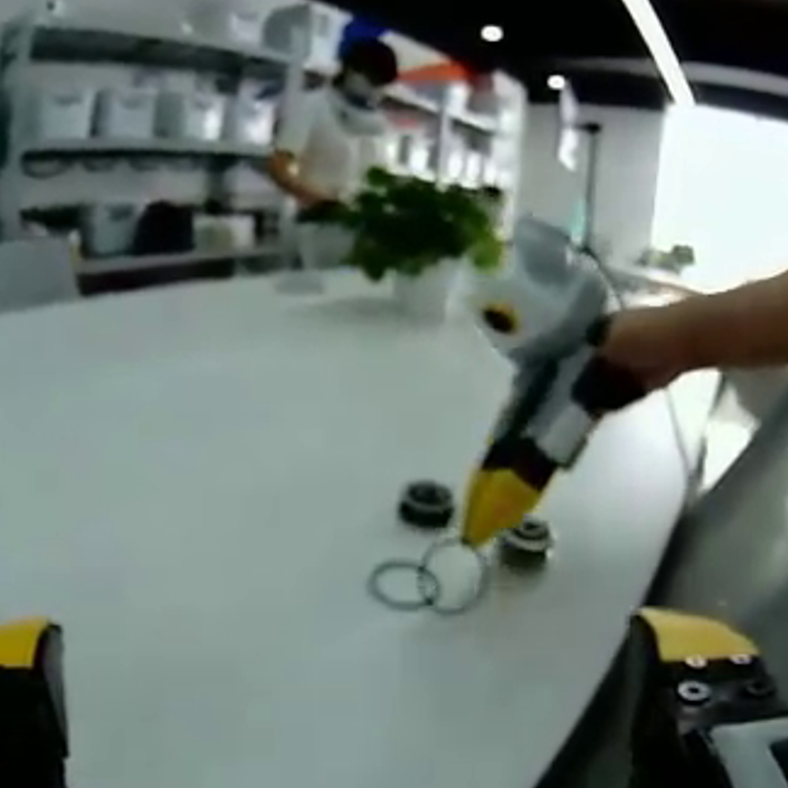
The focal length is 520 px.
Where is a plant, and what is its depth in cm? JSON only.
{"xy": [417, 227], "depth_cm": 95.2}
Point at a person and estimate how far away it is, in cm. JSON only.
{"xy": [344, 120], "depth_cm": 174.9}
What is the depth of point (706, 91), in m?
3.557
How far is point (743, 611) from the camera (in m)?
0.198
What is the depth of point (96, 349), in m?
0.747
